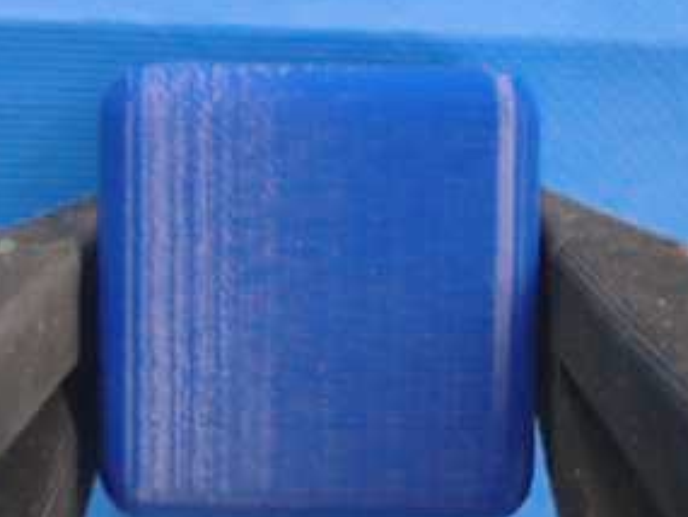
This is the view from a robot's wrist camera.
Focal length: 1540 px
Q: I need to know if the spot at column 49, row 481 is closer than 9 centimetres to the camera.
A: no
